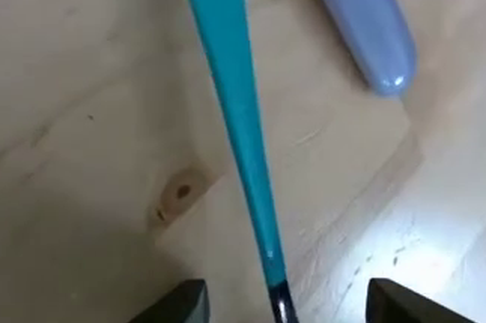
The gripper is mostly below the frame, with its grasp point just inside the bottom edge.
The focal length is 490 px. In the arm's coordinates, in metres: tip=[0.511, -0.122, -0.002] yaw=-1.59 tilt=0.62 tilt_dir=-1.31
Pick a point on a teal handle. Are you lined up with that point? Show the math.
Teal handle: at (233, 92)
Spot straight below the gripper: (294, 309)
Offset right in the picture ≈ -0.022 m
Offset up in the picture ≈ 0.046 m
Picture right, in the arm's axes = (cos(yaw), sin(yaw)) = (cos(-1.59), sin(-1.59)) = (-0.019, -1.000)
Picture up, in the arm's axes = (-sin(yaw), cos(yaw)) = (1.000, -0.019)
Move = offset right × picture right + offset up × picture up = -0.022 × (-0.019, -1.000) + 0.046 × (1.000, -0.019) = (0.046, 0.021) m
Goal = tip + move = (0.511, -0.122) + (0.046, 0.021) = (0.557, -0.101) m
Length of the move = √(0.046² + 0.021²) = 0.051 m
Lined up (within 0.02 m)? 0.051 ≥ 0.02, so no
